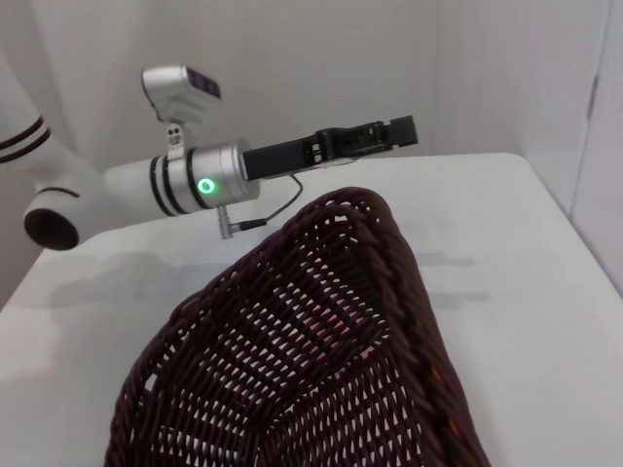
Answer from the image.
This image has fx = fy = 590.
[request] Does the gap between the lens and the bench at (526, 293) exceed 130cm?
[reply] nope
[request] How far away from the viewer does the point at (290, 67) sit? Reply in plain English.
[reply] Close to 118.6cm.
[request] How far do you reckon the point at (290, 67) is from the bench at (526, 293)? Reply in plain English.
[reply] I get 73.8cm.
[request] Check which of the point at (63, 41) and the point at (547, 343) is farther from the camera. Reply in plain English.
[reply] The point at (63, 41) is further.
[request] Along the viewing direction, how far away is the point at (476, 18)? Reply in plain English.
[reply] Maybe 98.0cm.
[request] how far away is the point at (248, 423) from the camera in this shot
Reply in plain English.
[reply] Roughly 49.2cm from the viewpoint.
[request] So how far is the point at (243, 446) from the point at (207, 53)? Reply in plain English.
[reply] It comes to 87.2cm.
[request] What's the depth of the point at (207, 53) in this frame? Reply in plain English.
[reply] Its depth is about 116.3cm.
